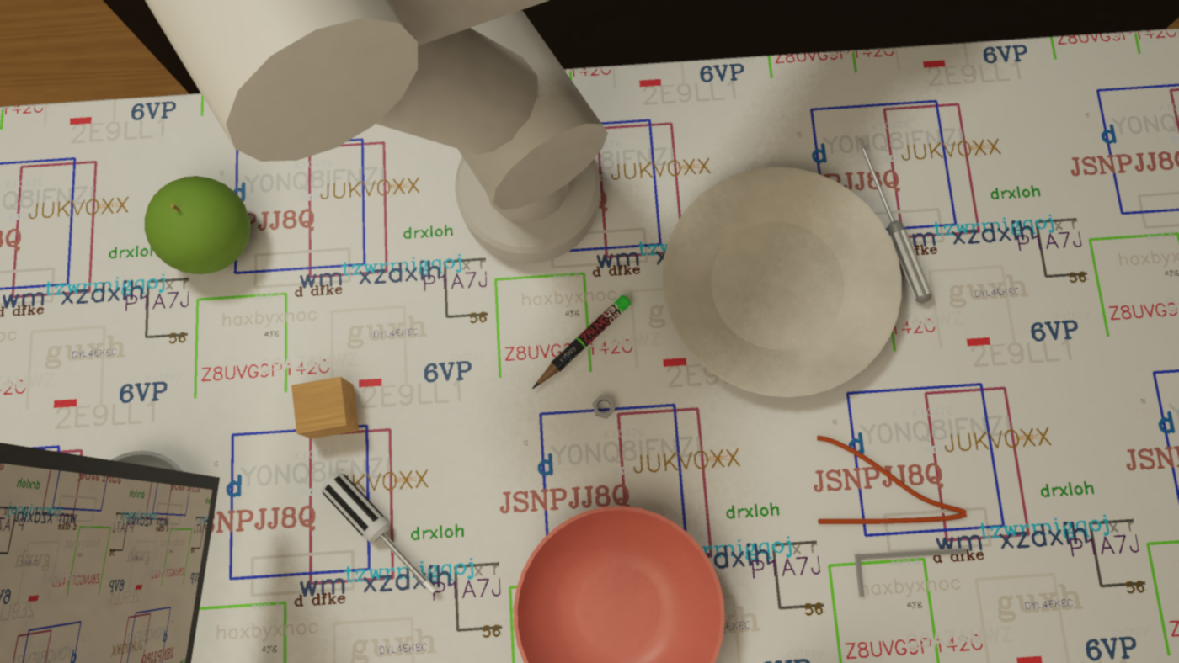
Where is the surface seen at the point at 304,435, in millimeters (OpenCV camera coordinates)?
(-219, 80, 721)

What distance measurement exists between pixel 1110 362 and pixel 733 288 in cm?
30.5

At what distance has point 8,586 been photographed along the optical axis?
0.427 metres

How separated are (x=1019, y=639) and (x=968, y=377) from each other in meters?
0.201

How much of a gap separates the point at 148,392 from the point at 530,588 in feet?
1.138

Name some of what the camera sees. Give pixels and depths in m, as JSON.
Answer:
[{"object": "hex key", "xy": [898, 555], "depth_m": 0.717}]

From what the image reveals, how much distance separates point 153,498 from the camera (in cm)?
55.9

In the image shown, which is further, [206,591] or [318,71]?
[206,591]

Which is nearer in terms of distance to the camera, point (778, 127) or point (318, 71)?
point (318, 71)

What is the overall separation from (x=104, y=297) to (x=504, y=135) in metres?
0.413

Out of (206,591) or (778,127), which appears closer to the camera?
(206,591)

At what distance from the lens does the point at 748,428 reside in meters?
0.743

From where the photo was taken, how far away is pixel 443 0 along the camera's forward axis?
0.431 m

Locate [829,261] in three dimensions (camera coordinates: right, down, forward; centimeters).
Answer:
(19.7, -5.7, 76.7)

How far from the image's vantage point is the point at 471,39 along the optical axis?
1.676ft

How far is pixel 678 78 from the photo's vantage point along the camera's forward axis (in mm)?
808

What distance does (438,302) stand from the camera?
0.768 m

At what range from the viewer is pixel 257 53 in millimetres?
358
